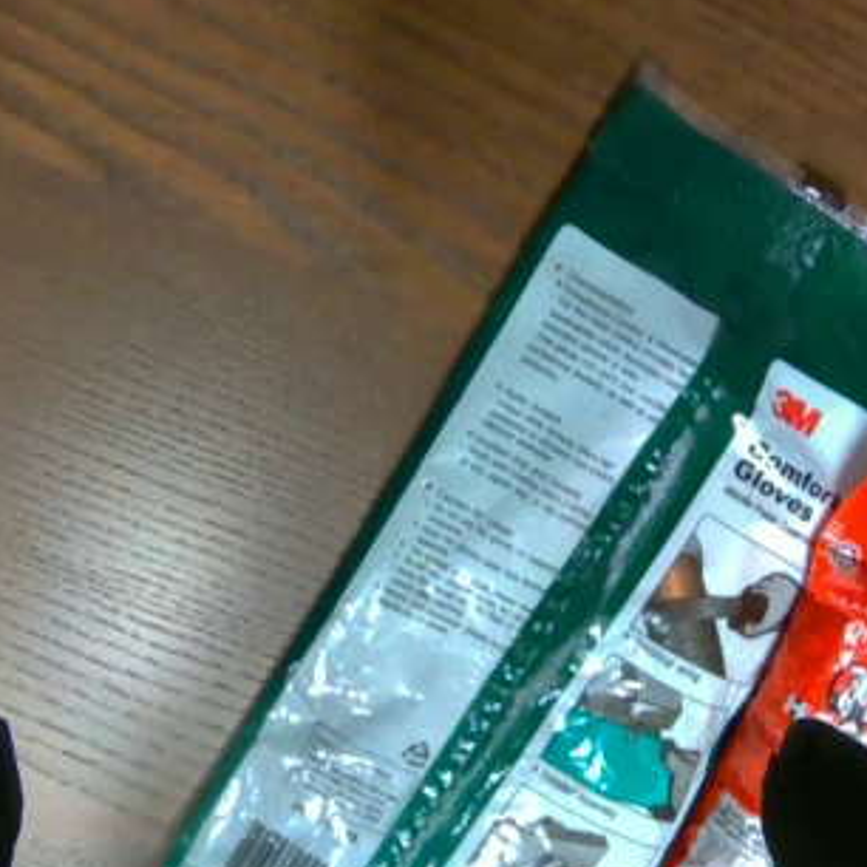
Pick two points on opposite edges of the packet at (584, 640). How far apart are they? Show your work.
True span ≈ 12.0 cm
Edge pixels: (377, 506), (721, 730)
Span in pixels = √((721 - 377)² + (730 - 506)²) = 411 px
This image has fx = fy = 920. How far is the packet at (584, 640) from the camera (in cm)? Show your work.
Depth = focal length × true span / span in pixels = 920 × 12.0 / 411 = 26.9 cm
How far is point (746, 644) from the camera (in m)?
0.262
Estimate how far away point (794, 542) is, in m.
0.256
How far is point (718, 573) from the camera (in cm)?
25.7
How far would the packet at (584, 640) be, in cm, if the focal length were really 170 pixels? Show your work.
Depth = focal length × true span / span in pixels = 170 × 12.0 / 411 = 5.0 cm
